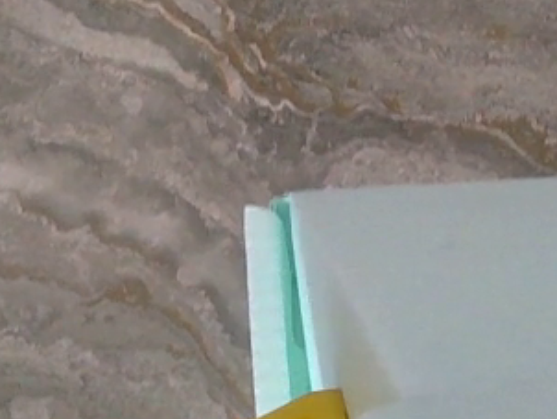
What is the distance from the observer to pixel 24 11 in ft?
0.734

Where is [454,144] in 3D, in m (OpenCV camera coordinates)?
(0.052, -0.019, 0.207)

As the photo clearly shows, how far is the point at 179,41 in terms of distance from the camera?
22.1 centimetres

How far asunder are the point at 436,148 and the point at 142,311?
9.2cm

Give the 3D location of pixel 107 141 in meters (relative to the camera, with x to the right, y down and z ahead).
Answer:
(-0.046, -0.019, 0.204)

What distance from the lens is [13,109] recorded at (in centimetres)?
20.7

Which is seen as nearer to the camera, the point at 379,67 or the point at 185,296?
the point at 185,296

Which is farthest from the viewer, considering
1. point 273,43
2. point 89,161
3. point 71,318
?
point 273,43

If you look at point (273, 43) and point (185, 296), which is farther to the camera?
point (273, 43)

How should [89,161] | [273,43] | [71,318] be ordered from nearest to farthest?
1. [71,318]
2. [89,161]
3. [273,43]

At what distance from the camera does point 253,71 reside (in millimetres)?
217

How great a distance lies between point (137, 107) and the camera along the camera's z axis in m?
0.209

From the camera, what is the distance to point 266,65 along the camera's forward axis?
0.218 meters

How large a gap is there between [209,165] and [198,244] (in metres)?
0.024

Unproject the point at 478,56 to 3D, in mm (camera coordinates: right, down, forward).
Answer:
(64, -49, 224)

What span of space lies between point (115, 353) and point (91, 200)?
1.66 inches

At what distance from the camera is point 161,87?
0.698ft

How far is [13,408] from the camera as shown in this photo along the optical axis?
17.0cm

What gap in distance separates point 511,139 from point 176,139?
0.320ft

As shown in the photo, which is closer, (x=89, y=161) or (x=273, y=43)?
(x=89, y=161)

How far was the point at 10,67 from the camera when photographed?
214 mm

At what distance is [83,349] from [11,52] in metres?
0.094
